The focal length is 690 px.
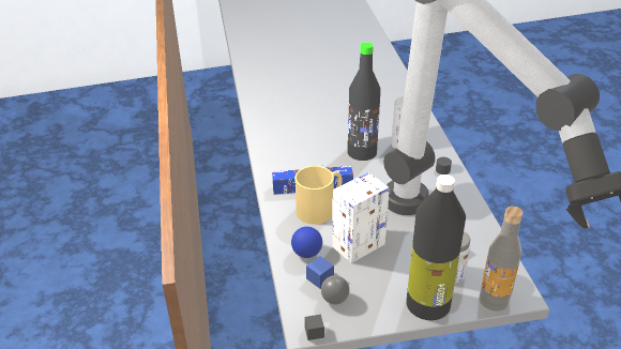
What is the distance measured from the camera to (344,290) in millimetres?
1332

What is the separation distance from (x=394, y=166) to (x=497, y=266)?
1.140ft

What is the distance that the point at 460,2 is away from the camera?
4.056 ft

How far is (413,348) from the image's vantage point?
7.605ft

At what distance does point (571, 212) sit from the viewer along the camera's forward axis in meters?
1.215

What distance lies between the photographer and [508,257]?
1.257 meters

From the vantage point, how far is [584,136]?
3.965 feet

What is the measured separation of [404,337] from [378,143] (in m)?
0.624

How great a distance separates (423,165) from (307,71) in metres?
0.713

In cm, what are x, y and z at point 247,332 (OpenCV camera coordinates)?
(-21.6, 54.7, 238.4)

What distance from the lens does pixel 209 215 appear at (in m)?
2.878

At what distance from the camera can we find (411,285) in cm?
130.6

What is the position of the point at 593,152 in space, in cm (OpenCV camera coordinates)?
(49.7, -3.9, 120.2)

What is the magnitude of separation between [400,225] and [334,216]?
192 millimetres

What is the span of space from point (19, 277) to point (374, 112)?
164.9 centimetres

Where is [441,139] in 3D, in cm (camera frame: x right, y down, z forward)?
(34.5, -9.1, 181.3)

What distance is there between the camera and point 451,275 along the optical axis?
1264 millimetres

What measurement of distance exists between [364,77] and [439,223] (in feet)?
1.781
